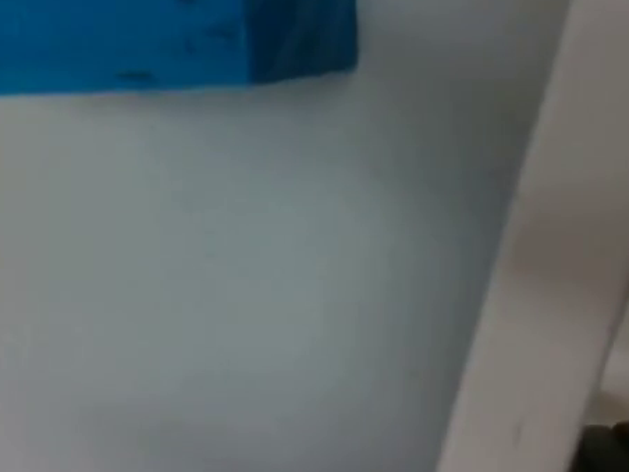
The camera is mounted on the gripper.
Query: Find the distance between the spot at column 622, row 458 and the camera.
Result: Close to 10.6 centimetres.
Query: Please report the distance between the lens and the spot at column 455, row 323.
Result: I'd estimate 16.0 centimetres.
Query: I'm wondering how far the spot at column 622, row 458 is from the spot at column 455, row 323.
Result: Just about 5.6 centimetres.
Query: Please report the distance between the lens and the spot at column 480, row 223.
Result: Estimated at 15.4 centimetres.
